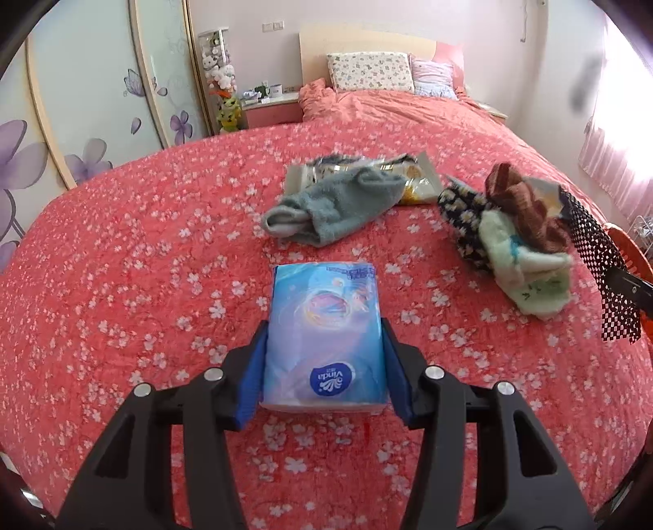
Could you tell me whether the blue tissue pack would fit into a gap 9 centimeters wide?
Yes.
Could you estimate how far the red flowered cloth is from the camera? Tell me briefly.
Roughly 17.5 centimeters from the viewpoint.
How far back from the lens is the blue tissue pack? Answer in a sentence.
Its depth is about 9.8 centimeters.
